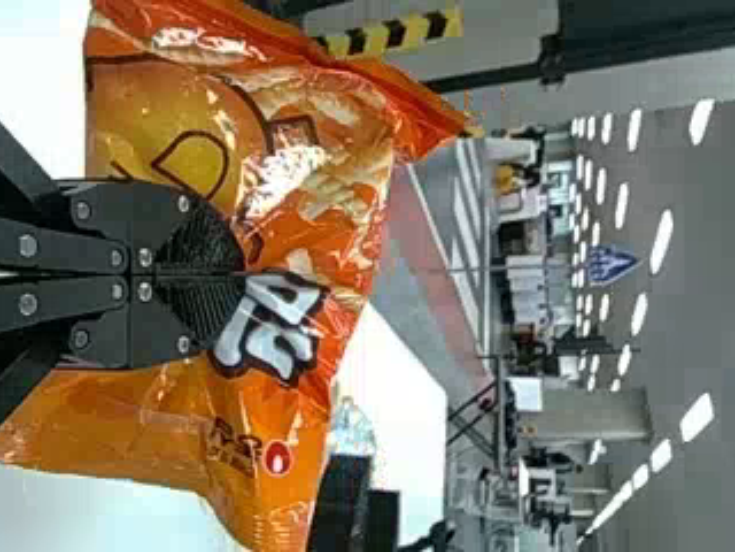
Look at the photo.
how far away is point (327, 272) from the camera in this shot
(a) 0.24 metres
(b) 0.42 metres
(a)

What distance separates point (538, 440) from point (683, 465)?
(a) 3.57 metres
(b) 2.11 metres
(b)

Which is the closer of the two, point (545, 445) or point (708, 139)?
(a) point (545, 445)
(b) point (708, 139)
(b)

